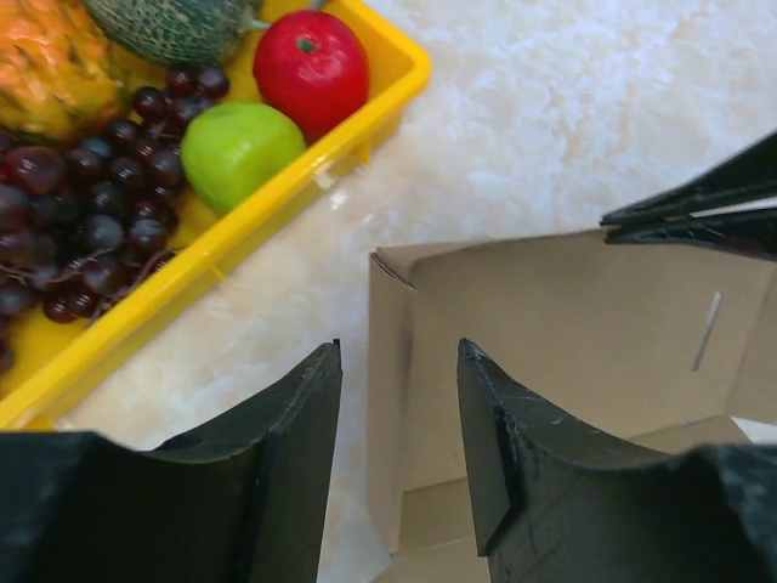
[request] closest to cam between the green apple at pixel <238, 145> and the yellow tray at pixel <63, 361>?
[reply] The nearer one is the yellow tray.
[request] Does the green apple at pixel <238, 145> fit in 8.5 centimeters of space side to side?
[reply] Yes
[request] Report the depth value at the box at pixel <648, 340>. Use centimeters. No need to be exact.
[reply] The box at pixel <648, 340> sits about 25 centimeters away.
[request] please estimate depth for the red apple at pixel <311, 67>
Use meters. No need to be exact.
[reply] Close to 0.28 meters.
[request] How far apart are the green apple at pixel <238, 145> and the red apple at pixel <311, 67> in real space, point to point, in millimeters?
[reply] About 67 millimeters.
